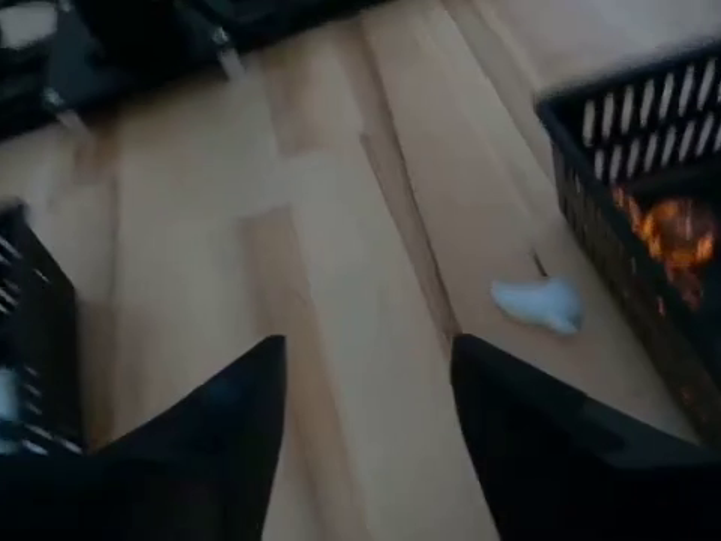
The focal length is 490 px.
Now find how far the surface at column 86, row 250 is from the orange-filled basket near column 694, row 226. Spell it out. Twenty-eight centimetres.
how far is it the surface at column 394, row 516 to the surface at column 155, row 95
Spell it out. Twenty-eight centimetres.
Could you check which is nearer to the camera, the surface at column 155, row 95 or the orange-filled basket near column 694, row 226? The orange-filled basket near column 694, row 226.
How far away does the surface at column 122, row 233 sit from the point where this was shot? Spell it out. Twenty-five centimetres.
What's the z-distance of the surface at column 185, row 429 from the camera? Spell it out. Six centimetres.
